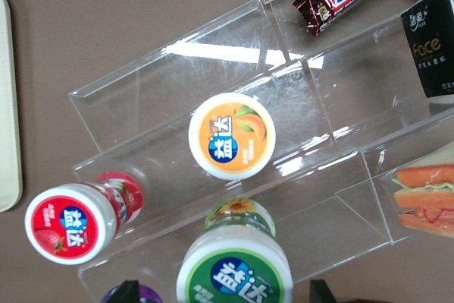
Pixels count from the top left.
Input: What is the distance between the camera and the green gum near (234, 284)?
Output: 135 mm.
